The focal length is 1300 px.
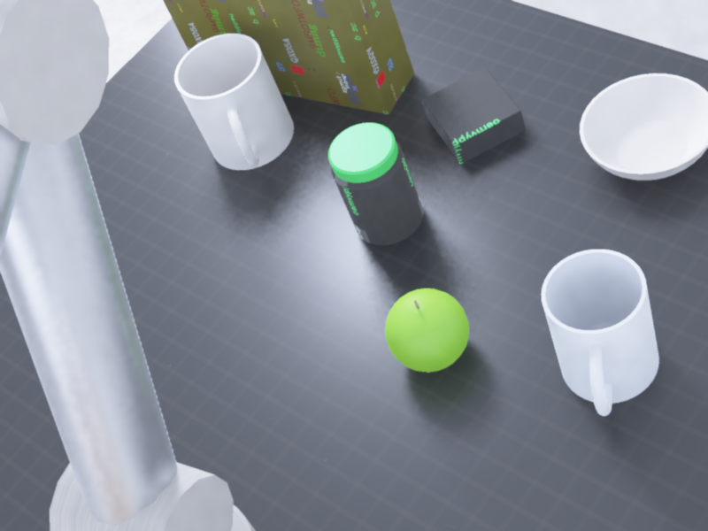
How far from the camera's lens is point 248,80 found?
1.264 meters

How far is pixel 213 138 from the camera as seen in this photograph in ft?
4.316

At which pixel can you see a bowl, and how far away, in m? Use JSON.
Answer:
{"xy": [647, 126], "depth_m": 1.223}

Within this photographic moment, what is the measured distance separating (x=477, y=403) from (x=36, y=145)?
0.481m

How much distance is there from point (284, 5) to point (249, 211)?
206 millimetres

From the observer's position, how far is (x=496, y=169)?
124.8 centimetres

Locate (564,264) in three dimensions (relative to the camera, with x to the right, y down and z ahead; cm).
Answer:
(16.7, -0.1, 103.2)

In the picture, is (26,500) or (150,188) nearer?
(26,500)

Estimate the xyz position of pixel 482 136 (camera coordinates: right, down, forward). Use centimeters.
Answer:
(12.4, -12.4, 125.0)

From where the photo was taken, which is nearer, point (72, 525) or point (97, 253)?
point (97, 253)

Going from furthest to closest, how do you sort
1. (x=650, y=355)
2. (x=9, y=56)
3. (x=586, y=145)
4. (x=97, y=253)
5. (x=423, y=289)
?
1. (x=586, y=145)
2. (x=423, y=289)
3. (x=650, y=355)
4. (x=97, y=253)
5. (x=9, y=56)

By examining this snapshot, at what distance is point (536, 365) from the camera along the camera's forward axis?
1.101 metres

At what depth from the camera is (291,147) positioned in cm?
134.4

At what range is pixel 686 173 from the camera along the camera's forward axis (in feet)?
3.878

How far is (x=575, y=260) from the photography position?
103.5cm

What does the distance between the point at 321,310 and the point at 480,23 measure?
1.261 feet

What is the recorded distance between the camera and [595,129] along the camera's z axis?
121.7 centimetres

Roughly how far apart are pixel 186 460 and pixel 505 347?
0.973 ft
